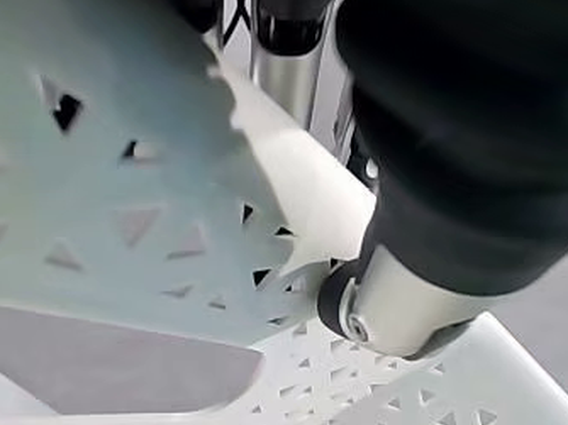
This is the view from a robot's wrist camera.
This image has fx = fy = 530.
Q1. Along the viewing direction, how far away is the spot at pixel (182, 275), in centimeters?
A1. 9.4 centimeters.

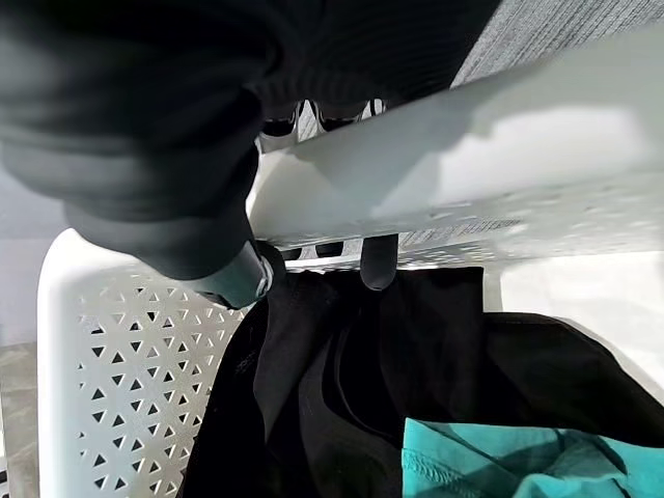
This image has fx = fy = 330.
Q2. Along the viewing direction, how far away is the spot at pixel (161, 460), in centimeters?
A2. 18.8 centimeters.

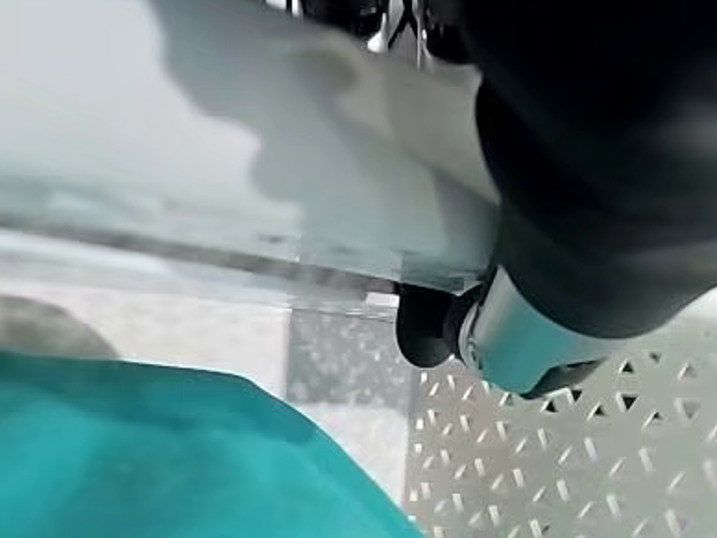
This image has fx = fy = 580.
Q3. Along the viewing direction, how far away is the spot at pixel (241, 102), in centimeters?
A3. 7.1 centimeters.

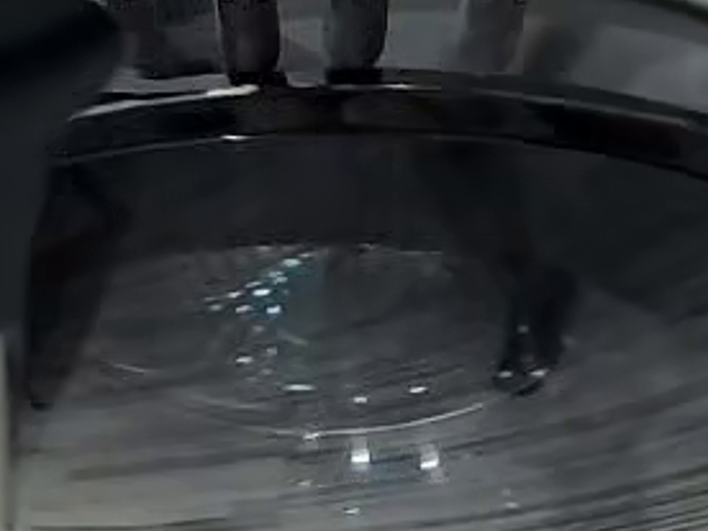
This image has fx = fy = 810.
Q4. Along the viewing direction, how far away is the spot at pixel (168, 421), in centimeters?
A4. 25.5 centimeters.

